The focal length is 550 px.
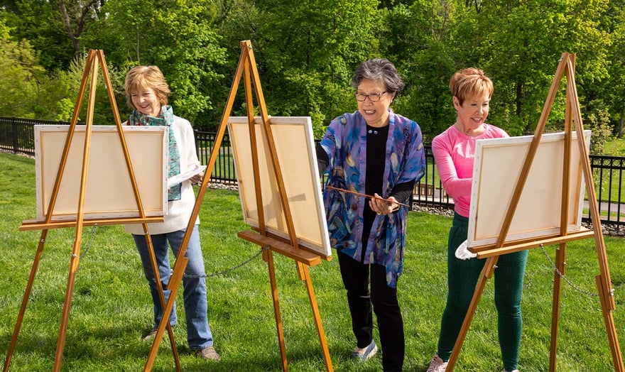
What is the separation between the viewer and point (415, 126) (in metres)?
3.12

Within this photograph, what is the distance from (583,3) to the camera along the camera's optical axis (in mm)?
16984

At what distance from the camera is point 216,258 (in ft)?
19.8

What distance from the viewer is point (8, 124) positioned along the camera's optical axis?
15906 millimetres

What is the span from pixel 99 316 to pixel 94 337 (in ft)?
1.29

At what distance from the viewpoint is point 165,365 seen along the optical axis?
364cm

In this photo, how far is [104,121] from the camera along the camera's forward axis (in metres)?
23.6

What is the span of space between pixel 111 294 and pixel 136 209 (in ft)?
6.36

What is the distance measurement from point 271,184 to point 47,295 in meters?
2.94

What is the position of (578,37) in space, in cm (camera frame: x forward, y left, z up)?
(1680, -810, 451)

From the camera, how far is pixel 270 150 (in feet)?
8.98

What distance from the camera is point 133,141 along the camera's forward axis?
3.22m

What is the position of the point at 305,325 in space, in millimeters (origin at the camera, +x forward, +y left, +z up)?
(4250, 52, -1075)

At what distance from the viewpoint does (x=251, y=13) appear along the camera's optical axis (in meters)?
27.2

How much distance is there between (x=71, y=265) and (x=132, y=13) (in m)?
18.7

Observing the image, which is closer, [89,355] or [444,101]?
[89,355]

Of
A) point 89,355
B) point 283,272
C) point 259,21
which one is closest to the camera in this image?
point 89,355

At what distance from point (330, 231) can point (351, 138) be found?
56 cm

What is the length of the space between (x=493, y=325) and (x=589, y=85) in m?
24.4

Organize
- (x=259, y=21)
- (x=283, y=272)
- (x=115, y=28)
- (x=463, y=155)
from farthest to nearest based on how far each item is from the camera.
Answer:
1. (x=259, y=21)
2. (x=115, y=28)
3. (x=283, y=272)
4. (x=463, y=155)

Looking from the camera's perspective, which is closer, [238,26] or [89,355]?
[89,355]

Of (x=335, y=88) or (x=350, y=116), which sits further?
(x=335, y=88)

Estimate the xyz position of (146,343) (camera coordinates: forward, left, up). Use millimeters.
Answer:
(3938, 1184, -1123)
